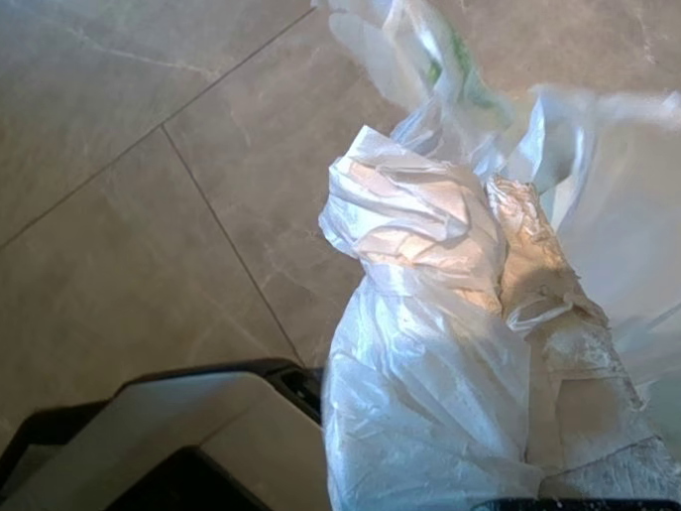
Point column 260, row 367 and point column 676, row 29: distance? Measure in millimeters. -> 594 mm
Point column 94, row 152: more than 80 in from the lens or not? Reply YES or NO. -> NO
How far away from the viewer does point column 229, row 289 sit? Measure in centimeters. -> 87.8 cm
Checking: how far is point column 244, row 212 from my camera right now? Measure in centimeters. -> 87.0 cm
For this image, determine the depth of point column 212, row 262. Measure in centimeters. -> 88.5 cm
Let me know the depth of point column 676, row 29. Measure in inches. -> 27.2 in
